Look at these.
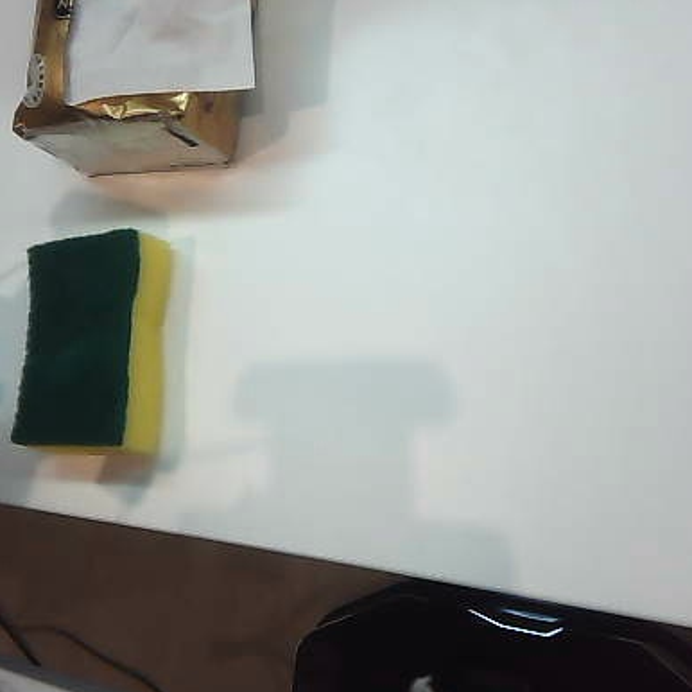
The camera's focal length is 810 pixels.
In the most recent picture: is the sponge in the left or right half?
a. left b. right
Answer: a. left
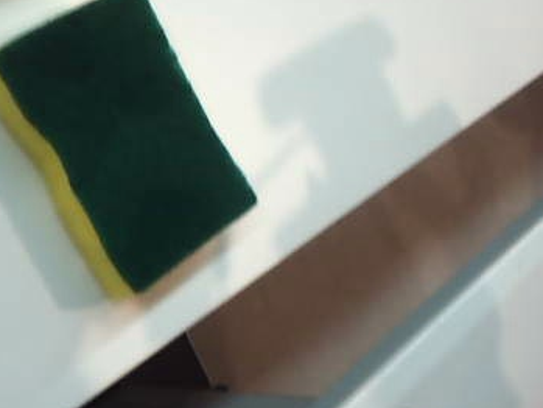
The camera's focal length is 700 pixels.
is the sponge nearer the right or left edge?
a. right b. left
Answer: b. left
